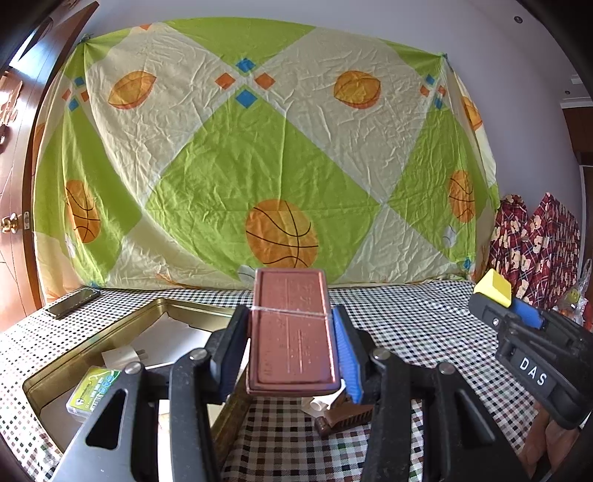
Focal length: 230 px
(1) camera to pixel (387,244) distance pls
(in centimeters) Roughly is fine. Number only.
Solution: 51
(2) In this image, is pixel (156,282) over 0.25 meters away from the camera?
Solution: Yes
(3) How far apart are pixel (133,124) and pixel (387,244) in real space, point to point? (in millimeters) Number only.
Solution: 667
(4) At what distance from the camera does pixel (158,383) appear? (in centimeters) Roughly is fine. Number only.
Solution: 6
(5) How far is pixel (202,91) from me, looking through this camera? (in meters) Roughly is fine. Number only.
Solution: 0.38
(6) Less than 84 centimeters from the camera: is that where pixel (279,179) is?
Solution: Yes
